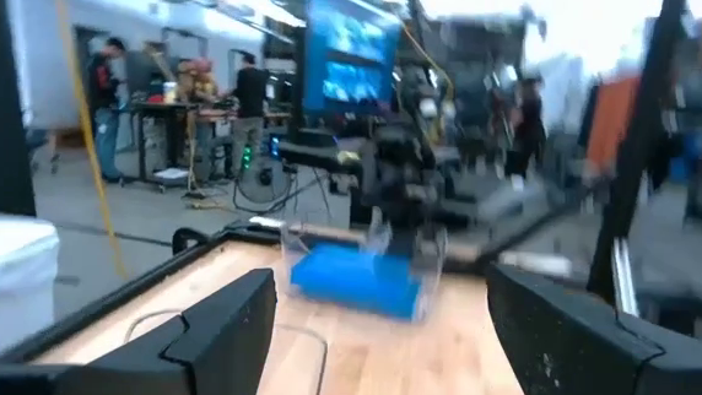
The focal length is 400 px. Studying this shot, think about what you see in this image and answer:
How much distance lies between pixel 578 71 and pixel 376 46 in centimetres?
334.1

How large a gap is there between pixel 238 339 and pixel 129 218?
4048mm

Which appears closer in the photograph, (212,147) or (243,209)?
(243,209)

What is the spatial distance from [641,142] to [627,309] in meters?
0.28

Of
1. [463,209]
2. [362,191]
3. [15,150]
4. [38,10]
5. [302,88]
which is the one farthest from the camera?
[38,10]

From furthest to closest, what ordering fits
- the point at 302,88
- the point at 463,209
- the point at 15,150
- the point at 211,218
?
the point at 211,218 → the point at 15,150 → the point at 302,88 → the point at 463,209

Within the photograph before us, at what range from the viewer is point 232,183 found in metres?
4.80

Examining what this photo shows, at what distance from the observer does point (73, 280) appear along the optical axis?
241.8 cm

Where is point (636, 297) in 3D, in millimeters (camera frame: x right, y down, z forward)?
(468, 165, 655)

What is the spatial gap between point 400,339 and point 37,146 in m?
6.07

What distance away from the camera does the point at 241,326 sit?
79 mm

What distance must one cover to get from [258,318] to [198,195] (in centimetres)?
468.2

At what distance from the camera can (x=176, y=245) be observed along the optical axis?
0.82 meters

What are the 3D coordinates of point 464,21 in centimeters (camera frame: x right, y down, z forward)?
(121.8, -189.4, 432.1)

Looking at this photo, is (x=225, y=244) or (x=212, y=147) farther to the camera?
(x=212, y=147)

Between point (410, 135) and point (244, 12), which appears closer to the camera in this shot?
point (410, 135)

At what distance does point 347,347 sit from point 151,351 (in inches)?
19.68

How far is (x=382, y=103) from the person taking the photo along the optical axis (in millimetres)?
1725

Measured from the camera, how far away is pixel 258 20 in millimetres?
5141

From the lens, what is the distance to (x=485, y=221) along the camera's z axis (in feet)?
3.47

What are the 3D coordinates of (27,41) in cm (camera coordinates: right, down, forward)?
(-391.0, -189.1, 467.9)

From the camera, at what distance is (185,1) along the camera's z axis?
5.11 metres

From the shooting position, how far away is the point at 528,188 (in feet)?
4.38
